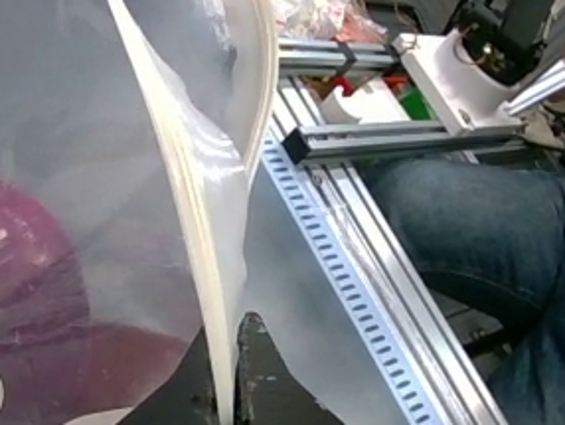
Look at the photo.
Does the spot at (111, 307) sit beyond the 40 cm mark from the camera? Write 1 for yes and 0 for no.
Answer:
0
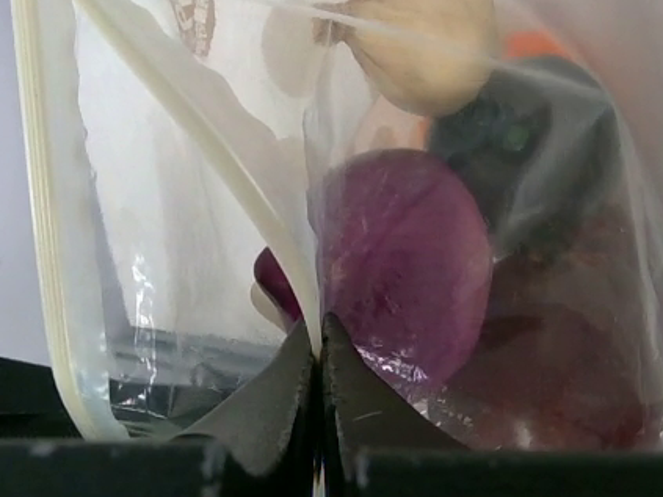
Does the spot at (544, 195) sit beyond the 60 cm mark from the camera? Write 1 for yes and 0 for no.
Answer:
0
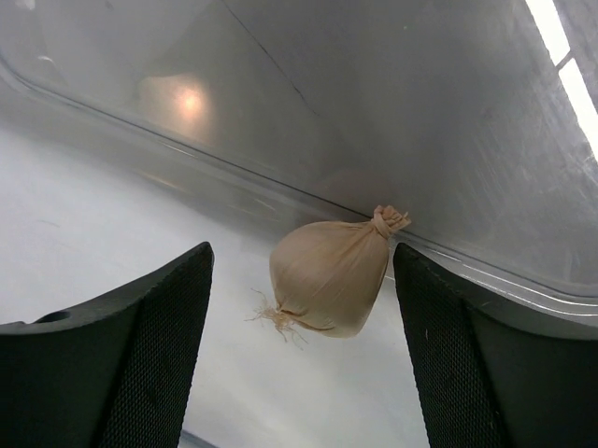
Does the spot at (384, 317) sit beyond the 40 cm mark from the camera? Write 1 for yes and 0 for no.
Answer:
0
